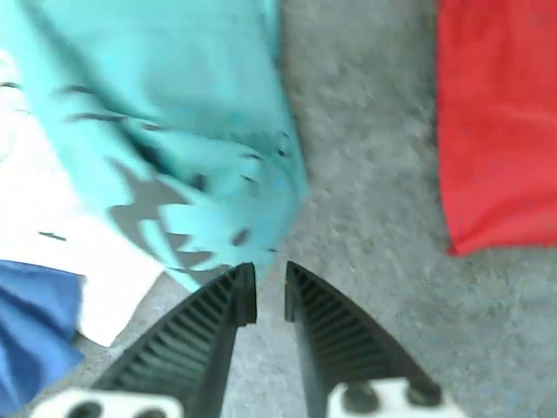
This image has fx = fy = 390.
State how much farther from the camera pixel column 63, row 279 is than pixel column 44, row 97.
0.076 meters
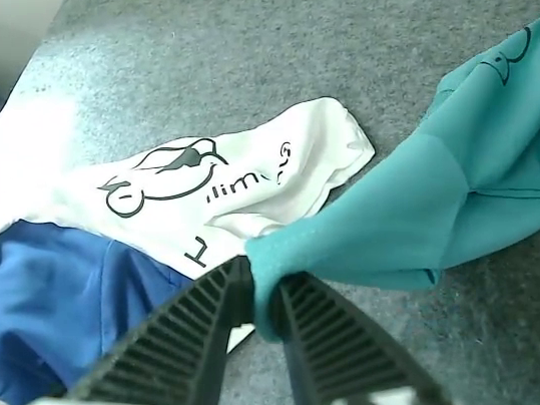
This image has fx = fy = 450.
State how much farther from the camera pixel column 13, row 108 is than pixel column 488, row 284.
0.245 meters
